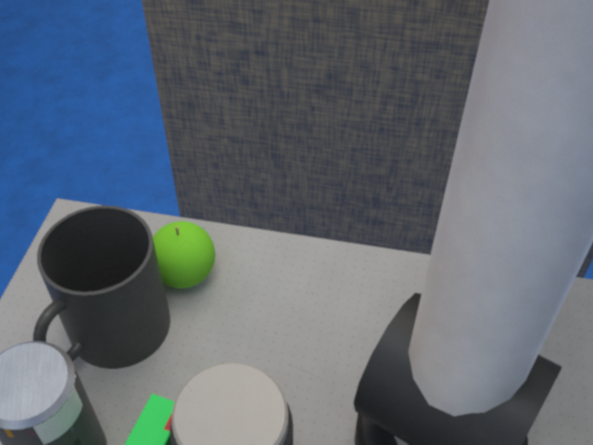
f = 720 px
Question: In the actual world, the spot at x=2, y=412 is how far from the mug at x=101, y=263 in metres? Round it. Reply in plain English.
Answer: About 0.21 meters, straight-line.

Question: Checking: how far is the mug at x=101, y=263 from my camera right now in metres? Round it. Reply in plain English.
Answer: Maybe 0.65 meters.

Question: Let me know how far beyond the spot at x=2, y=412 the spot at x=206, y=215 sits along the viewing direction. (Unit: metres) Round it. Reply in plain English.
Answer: That's about 0.78 meters.

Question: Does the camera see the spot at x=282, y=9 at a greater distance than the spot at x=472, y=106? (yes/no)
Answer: yes

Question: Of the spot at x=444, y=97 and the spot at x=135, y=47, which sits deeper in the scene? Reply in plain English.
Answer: The spot at x=135, y=47 is the more distant one.

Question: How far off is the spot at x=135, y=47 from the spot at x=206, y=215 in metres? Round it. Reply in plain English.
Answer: Just about 1.30 meters.

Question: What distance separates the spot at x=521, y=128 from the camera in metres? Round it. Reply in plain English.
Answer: Estimated at 0.29 meters.

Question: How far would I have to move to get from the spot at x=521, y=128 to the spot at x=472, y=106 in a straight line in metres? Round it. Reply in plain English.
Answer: They're about 0.03 meters apart.

